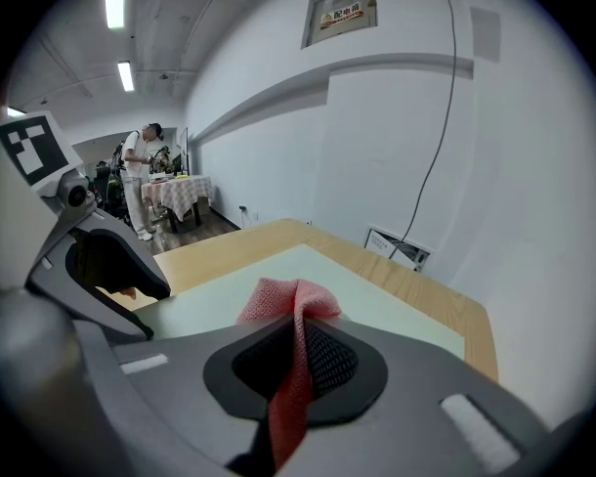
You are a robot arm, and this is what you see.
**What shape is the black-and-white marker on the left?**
Square

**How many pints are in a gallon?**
Eight pints

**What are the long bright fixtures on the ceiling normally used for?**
They are used to light up the room.

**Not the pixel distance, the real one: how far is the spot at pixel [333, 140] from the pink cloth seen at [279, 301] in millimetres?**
788

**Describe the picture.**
A gripper holds a pinkish-red cloth over a wooden table with a pale green surface, while a person in a cap stands by another table in the background of a white-walled room.

